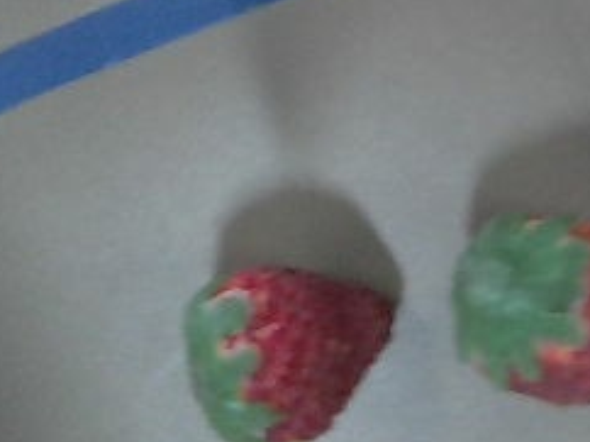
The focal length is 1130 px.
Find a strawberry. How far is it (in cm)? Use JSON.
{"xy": [281, 340], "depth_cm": 18.3}
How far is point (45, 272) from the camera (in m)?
0.213
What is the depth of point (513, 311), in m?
0.175
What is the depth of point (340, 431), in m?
0.215
